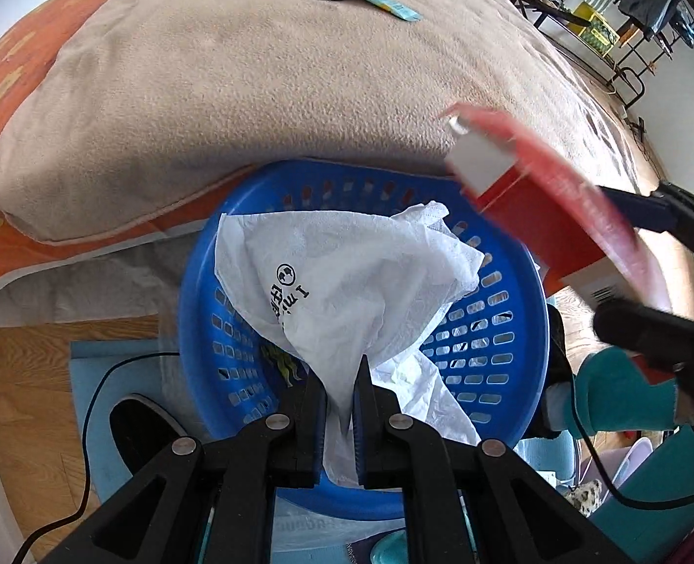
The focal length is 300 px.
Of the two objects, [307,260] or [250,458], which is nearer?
[250,458]

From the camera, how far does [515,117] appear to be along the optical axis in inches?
6.59

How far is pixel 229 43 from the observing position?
12.7cm

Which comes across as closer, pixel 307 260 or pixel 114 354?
pixel 307 260

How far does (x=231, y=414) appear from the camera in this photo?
5.93 inches

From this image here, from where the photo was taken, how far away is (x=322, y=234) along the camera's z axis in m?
0.118

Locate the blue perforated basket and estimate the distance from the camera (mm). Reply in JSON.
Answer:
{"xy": [498, 340], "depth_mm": 234}

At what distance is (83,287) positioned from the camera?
34.6 centimetres

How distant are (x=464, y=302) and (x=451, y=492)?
0.250 m

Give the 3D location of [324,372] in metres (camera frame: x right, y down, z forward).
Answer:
(-0.008, 0.032, 0.103)

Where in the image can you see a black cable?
(91, 399)

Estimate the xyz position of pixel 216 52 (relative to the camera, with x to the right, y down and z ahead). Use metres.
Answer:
(-0.073, -0.132, 0.123)

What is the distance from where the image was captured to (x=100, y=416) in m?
0.296

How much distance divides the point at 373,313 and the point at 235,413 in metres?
0.111

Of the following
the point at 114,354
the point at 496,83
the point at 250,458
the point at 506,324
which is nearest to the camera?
the point at 250,458

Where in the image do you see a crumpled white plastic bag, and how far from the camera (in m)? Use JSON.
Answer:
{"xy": [346, 281], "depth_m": 0.112}

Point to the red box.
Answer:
[547, 208]

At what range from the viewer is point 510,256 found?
21.7cm

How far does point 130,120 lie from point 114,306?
1.214 feet

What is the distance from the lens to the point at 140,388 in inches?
13.25

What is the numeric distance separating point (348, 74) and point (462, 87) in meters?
0.081
